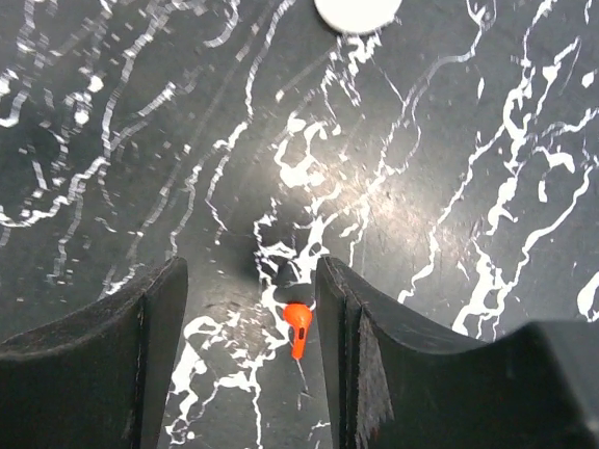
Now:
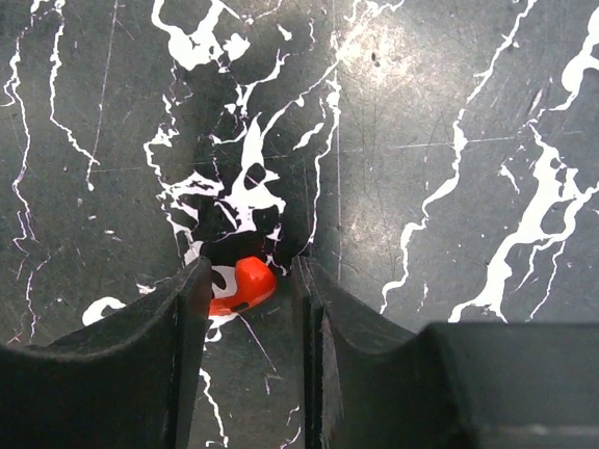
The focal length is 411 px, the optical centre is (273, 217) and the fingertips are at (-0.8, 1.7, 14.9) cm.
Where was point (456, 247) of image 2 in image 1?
[432, 310]
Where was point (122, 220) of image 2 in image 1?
[230, 265]
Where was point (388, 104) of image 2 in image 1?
[394, 219]
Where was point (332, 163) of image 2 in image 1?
[360, 248]
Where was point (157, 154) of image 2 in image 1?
[261, 229]
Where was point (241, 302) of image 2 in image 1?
[292, 331]
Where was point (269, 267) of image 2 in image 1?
[312, 311]
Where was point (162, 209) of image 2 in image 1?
[256, 262]
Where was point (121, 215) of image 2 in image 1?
[230, 262]
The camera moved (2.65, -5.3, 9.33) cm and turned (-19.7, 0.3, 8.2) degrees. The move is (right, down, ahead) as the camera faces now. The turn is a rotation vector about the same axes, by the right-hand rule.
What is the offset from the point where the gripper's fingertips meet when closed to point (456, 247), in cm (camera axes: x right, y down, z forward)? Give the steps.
In image 1: (432, 310)
Lens distortion: small
Corrected for the turn = (432, 310) rotated by (19.7, -0.3, -8.2) degrees = (430, 144)
Shift in y = 144 - 247 = -103 px
Pixels from centre = 144 - 217 = -73 px
Depth = (focal length * move down - pixels from centre * move ahead) / shift = (411 * (-5.3) - (-73) * 9.33) / (-103) = (-2178.3 - (-681.09)) / (-103) = -1497.21 / (-103) = 14.5 cm
Right of the camera = (x - centre x) * depth / focal length = (456 - 273) * 14.5 / 411 = 6.5 cm
Down from the camera = (y - centre y) * depth / focal length = (247 - 217) * 14.5 / 411 = 1.1 cm
Offset = (right, down, depth) - fingertips = (6.5, 1.1, 14.5) - (-0.8, 1.7, 14.9) = (7.3, -0.6, -0.4) cm
Between the fingers? no
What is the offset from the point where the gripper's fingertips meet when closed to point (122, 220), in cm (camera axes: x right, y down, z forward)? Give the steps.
In image 1: (230, 265)
Lens distortion: small
Corrected for the turn = (230, 265) rotated by (19.7, -0.3, -8.2) degrees = (224, 128)
Shift in x = 224 - 122 = 102 px
Pixels from centre = 224 - 273 = -49 px
Depth = (focal length * move right - pixels from centre * move ahead) / shift = (411 * 2.65 - (-49) * 9.33) / 102 = (1089.15 - (-457.17)) / 102 = 1546.32 / 102 = 15.2 cm
Right of the camera = (x - centre x) * depth / focal length = (122 - 273) * 15.2 / 411 = -5.6 cm
Down from the camera = (y - centre y) * depth / focal length = (220 - 217) * 15.2 / 411 = 0.1 cm
Offset = (right, down, depth) - fingertips = (-5.6, 0.1, 15.2) - (-0.8, 1.7, 14.9) = (-4.8, -1.6, 0.3) cm
Between the fingers? maybe
